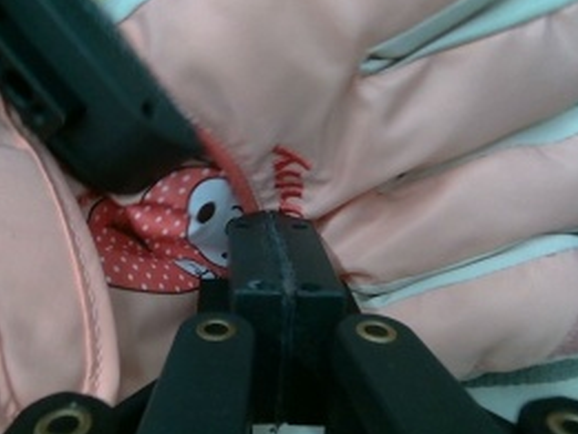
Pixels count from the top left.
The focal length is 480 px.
<question>For this image, is the camera closer to point (435, 373) or not, when compared with point (129, 102)?
A. Yes
B. No</question>
<answer>A</answer>
<question>For this image, is the camera closer to point (364, 344) or not, when compared with point (43, 162)?
A. No
B. Yes</question>
<answer>B</answer>
<question>What is the depth value of point (235, 375)?
A. 60 millimetres
B. 34 millimetres</question>
<answer>A</answer>
<question>Give me the direct distance from point (266, 306) to point (435, 373).
A. 25 millimetres
B. 42 millimetres
C. 15 millimetres
D. 70 millimetres</question>
<answer>A</answer>
<question>How far back from the lens is point (333, 302)?
A. 77 millimetres
B. 298 millimetres
C. 151 millimetres
D. 39 millimetres</question>
<answer>A</answer>
<question>Give the 3D distance separating point (333, 302) and point (364, 344). Use mm.</question>
<answer>10 millimetres</answer>
<question>Point (266, 306) — depth?
A. 76 millimetres
B. 134 millimetres</question>
<answer>A</answer>
